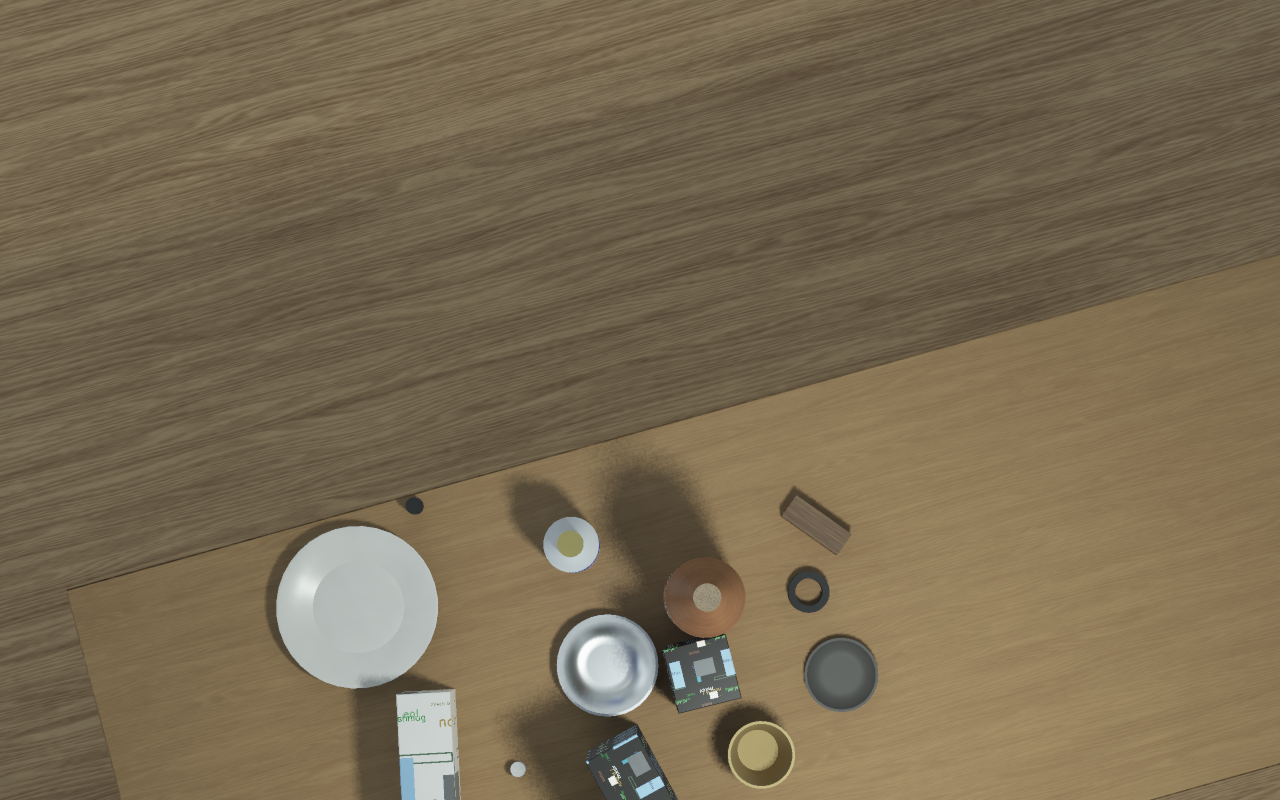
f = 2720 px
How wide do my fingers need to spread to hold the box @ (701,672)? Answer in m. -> 0.07
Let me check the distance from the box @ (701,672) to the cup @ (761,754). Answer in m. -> 0.24
